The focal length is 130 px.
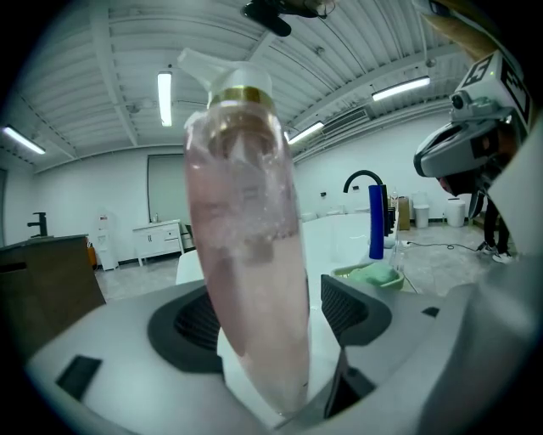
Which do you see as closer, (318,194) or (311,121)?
(311,121)

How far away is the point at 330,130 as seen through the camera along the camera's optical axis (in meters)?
2.826

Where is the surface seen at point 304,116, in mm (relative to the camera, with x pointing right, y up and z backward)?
(675, 2186, -2365)

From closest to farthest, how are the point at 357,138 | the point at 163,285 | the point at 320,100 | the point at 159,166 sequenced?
the point at 163,285 → the point at 320,100 → the point at 159,166 → the point at 357,138

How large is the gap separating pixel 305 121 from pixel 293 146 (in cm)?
153.5

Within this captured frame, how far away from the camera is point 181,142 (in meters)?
2.458

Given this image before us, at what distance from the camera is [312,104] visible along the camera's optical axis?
2.129 metres

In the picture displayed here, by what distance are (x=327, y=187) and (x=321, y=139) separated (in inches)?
58.44

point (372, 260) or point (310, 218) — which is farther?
point (310, 218)

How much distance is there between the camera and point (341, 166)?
341.5 cm

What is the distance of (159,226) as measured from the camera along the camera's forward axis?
1.985 m

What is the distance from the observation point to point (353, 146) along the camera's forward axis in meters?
3.006

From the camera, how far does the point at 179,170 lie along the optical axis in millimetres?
2659

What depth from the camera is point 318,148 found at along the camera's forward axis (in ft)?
11.487

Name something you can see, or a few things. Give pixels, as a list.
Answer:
- bottle [246,255]

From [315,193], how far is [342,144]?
71.67 inches

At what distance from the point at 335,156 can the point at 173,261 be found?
492.2 centimetres

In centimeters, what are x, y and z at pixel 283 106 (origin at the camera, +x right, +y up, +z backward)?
(21.3, 225.1, -215.6)
